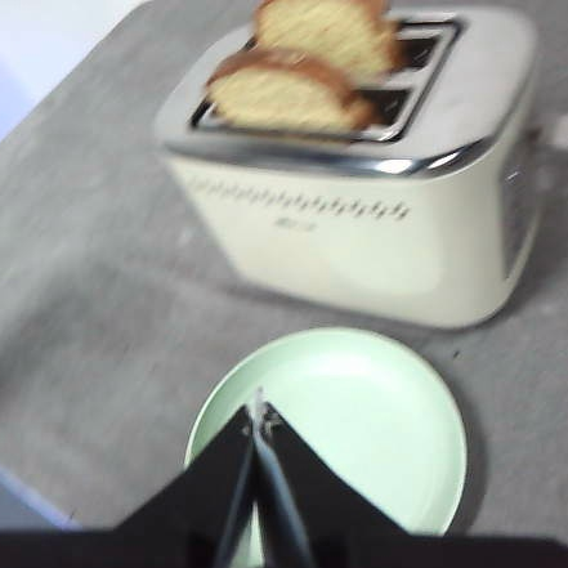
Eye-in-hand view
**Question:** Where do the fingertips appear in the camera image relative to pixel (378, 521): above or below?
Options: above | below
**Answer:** above

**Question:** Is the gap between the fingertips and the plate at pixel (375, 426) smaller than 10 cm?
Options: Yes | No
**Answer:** No

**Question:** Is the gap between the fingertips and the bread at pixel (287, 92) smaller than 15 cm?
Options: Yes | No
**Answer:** No

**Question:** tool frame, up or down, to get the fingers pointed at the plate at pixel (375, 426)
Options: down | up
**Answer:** down

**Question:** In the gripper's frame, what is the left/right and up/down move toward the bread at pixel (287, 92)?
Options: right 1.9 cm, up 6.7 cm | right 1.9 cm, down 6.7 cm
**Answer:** right 1.9 cm, up 6.7 cm

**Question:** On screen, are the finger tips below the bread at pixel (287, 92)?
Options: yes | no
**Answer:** yes

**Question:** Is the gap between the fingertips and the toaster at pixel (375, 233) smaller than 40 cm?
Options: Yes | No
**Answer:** Yes

